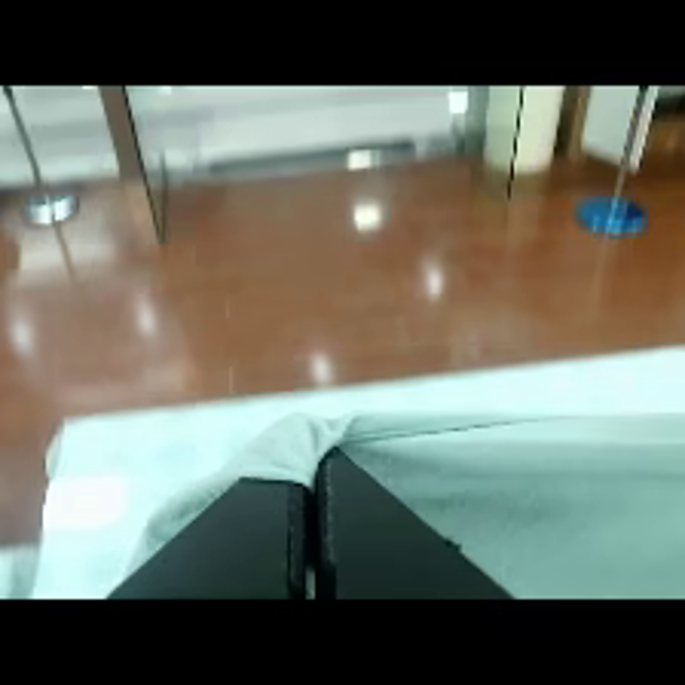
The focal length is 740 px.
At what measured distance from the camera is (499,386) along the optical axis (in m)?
0.968

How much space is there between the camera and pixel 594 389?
3.126 ft
